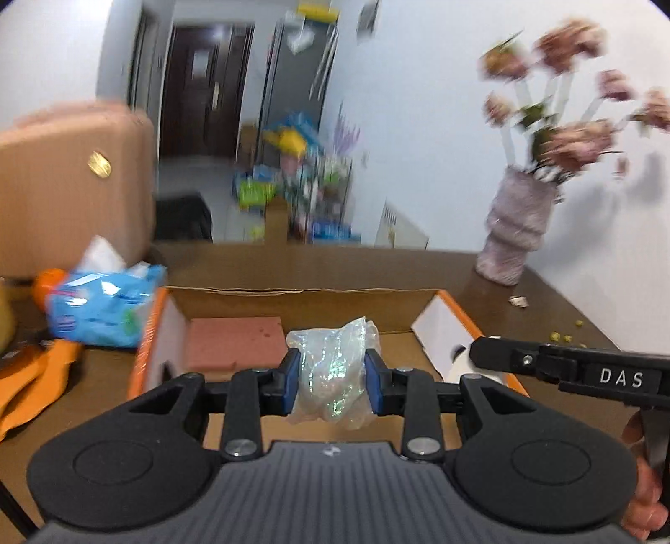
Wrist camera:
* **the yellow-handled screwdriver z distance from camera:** Not in view.
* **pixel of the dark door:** (201, 88)
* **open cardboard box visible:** True.
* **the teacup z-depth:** Not visible.
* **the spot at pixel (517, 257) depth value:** 566 millimetres.
